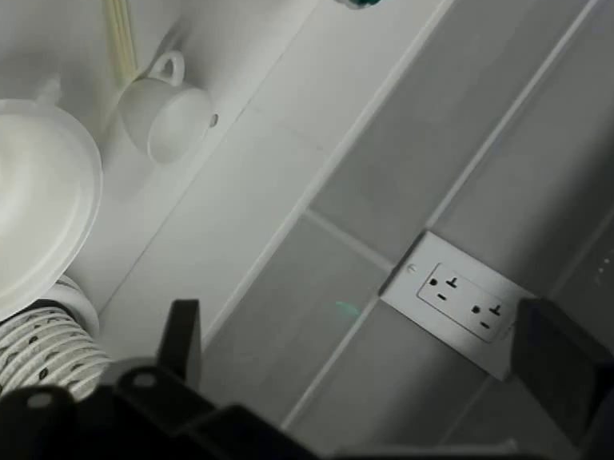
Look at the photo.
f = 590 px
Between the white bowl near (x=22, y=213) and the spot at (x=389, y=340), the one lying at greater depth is the spot at (x=389, y=340).
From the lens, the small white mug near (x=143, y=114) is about four hundred seven millimetres away.
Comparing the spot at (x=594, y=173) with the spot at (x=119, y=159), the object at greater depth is the spot at (x=594, y=173).
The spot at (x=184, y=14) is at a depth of four hundred thirty-three millimetres.
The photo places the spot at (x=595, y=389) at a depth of one hundred thirty millimetres.
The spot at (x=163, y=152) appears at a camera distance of four hundred thirty-seven millimetres.
